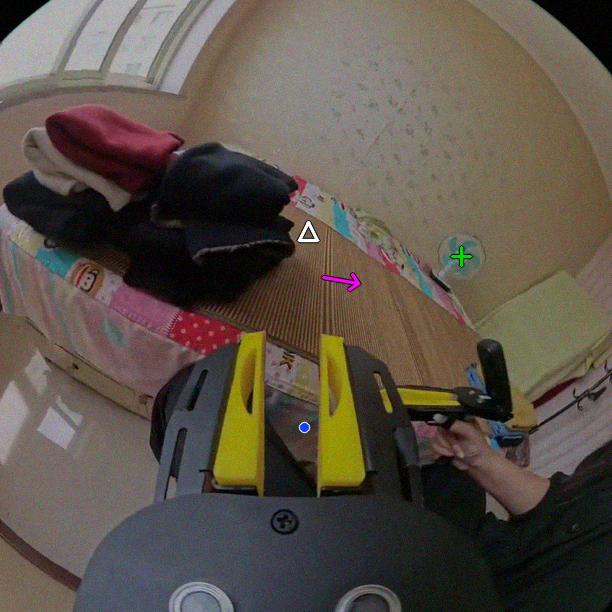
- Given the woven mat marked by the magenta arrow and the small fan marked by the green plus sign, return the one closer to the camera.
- The woven mat.
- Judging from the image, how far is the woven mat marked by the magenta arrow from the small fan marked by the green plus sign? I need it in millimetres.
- 1404 mm.
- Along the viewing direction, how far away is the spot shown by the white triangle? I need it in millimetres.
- 1014 mm.
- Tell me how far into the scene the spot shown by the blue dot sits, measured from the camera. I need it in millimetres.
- 475 mm.
